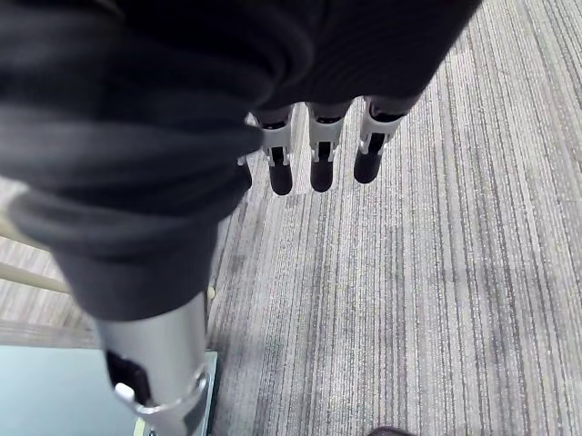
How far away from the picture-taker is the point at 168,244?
0.061 meters

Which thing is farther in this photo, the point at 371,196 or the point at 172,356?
the point at 371,196

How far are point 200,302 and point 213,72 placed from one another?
5.5 centimetres

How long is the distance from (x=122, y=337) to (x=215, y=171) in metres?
0.046

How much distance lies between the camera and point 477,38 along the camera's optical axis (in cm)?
53.2

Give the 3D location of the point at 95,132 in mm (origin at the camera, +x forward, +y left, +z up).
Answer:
(48, 30, 17)

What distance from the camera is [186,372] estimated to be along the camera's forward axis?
8.3 centimetres

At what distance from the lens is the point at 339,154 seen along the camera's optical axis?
22.72 inches

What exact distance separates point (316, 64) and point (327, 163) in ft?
0.341

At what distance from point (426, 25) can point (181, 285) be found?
81 millimetres

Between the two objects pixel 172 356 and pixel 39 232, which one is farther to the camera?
pixel 172 356

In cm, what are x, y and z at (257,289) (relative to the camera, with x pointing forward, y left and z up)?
(51.7, 3.5, -10.4)

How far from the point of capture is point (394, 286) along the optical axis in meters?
0.418

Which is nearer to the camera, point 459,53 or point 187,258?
point 187,258

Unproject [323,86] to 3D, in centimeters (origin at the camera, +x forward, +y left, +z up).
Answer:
(8.0, -1.3, 4.1)

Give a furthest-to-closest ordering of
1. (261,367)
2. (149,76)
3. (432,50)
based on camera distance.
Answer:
(261,367) → (432,50) → (149,76)

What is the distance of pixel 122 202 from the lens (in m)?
0.055

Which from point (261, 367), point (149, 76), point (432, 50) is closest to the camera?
point (149, 76)

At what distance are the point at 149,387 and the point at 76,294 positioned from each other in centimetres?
3.3

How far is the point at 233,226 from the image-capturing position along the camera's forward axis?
2.049ft

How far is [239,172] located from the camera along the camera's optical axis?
6.8cm

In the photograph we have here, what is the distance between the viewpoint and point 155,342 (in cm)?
7.2

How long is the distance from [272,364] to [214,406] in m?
0.121
